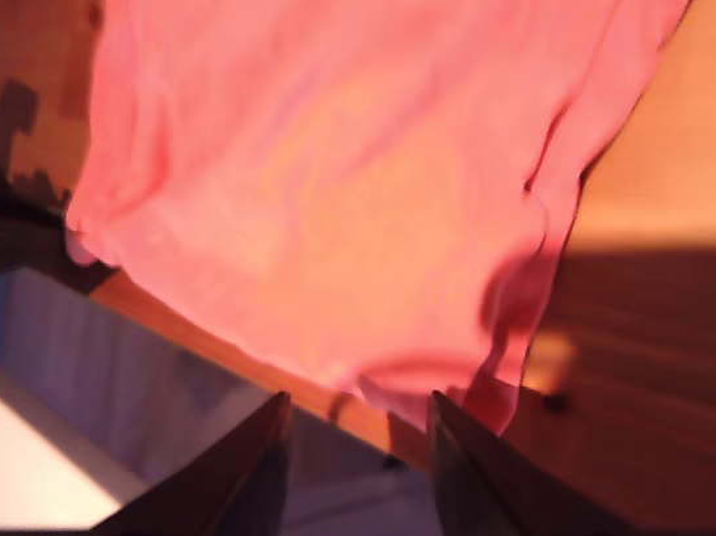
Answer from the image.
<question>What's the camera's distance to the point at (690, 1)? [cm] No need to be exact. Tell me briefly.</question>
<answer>The z-distance from the camera to the point at (690, 1) is 15 centimeters.</answer>
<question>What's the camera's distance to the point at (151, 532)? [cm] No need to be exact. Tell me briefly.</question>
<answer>The z-distance from the camera to the point at (151, 532) is 7 centimeters.</answer>
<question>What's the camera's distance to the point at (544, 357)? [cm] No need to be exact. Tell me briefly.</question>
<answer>The z-distance from the camera to the point at (544, 357) is 16 centimeters.</answer>
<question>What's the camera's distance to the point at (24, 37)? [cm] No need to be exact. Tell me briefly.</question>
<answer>The z-distance from the camera to the point at (24, 37) is 36 centimeters.</answer>
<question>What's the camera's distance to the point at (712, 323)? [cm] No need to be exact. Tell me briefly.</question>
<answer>The z-distance from the camera to the point at (712, 323) is 14 centimeters.</answer>
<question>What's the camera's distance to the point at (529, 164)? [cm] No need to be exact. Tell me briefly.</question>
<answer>The z-distance from the camera to the point at (529, 164) is 15 centimeters.</answer>
